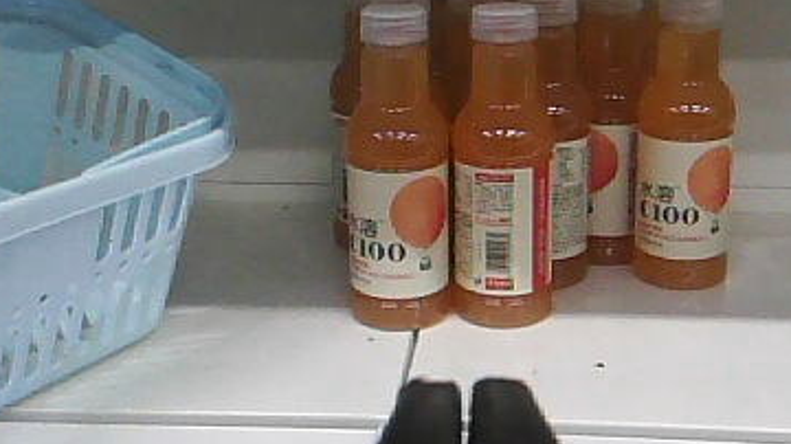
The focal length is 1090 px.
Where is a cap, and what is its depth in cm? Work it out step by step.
Position in the image: (499, 23)
Edges: (471, 23), (537, 23)
Size in the image = 537 − 471 = 66 px
Actual size ≈ 3.8 cm
Distance = focal length × actual size ÷ size in the image = 1090 × 3.8 ÷ 66 = 62.8 cm
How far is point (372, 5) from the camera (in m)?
0.644
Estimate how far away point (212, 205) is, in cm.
88.5
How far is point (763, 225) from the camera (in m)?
0.840
